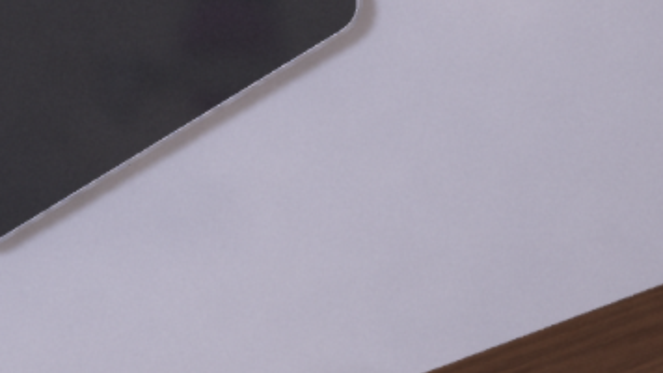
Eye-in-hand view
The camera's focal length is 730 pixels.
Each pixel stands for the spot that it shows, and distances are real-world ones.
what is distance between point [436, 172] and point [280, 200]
approximately 5.2cm
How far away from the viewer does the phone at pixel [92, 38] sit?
approximately 20.7cm
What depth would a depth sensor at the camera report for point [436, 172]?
approximately 24.4cm
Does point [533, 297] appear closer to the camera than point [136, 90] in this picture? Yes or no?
no
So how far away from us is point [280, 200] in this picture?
approximately 24.2cm
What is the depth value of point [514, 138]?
approximately 24.2cm
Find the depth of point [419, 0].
approximately 22.1cm
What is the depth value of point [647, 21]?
approximately 23.1cm
